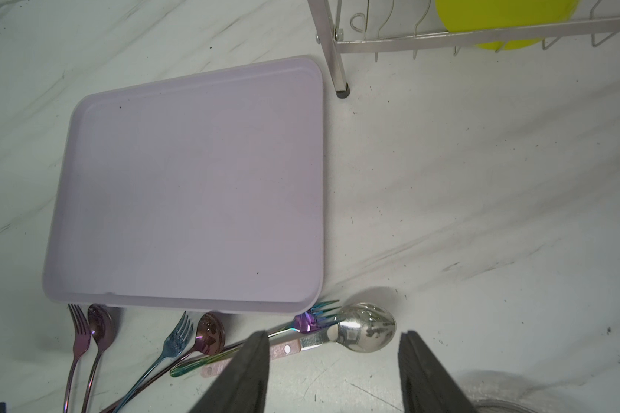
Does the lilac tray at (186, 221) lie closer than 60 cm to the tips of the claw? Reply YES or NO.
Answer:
YES
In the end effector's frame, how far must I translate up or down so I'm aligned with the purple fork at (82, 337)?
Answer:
18.2 cm down
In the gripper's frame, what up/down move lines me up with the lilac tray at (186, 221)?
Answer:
6.4 cm down
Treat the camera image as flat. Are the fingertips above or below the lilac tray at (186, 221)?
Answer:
below
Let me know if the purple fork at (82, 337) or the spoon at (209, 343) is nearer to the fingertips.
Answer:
spoon
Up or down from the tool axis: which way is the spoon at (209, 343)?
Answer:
down
